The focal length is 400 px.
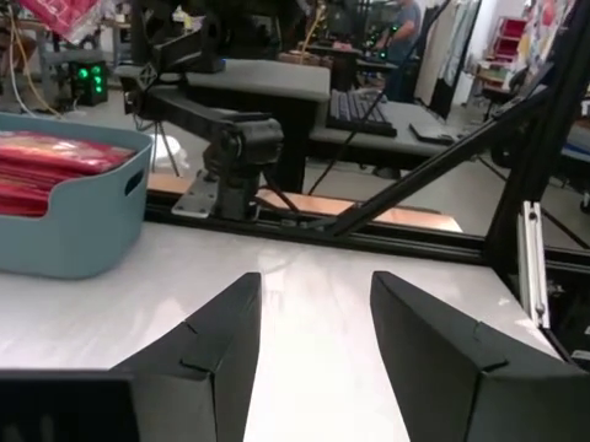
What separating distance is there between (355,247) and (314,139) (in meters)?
0.381

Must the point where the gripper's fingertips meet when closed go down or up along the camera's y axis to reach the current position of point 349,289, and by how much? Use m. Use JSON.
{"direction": "down", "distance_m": 0.057}

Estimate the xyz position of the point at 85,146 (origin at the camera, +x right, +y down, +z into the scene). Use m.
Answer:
(-0.243, -0.086, 0.450)

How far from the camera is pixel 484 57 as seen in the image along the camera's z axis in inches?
173.39

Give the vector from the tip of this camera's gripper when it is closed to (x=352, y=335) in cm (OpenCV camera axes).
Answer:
(4.9, 9.0, 27.3)

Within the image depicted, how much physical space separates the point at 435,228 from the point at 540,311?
0.195 meters

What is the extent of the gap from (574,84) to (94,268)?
21.37 inches

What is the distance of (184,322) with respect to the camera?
0.074 meters

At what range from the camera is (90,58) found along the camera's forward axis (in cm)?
455.0

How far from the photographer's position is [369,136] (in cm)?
85.4

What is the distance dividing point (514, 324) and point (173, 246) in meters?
0.395

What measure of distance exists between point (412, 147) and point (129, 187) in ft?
1.974

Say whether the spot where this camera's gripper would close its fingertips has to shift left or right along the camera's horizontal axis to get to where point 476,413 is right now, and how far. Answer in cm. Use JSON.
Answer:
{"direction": "right", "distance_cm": 2.2}

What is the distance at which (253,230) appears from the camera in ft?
1.746

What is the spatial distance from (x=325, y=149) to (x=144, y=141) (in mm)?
454

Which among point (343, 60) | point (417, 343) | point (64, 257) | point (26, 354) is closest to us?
point (417, 343)

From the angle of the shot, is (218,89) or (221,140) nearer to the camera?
(221,140)

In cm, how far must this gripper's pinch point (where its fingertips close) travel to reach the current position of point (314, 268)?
37.3

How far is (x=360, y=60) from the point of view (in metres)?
3.285

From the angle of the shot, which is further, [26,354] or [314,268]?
[314,268]

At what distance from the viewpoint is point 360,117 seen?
0.882 metres

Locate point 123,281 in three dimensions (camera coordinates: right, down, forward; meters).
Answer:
(-0.180, 0.064, 0.409)

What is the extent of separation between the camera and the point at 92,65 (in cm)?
456.1

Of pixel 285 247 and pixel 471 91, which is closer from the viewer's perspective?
pixel 285 247

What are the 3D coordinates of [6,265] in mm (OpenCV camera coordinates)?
(-286, 44, 380)

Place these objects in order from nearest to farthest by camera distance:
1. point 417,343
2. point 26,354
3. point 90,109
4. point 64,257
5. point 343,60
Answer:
point 417,343
point 26,354
point 64,257
point 343,60
point 90,109

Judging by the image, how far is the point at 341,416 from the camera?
0.299m
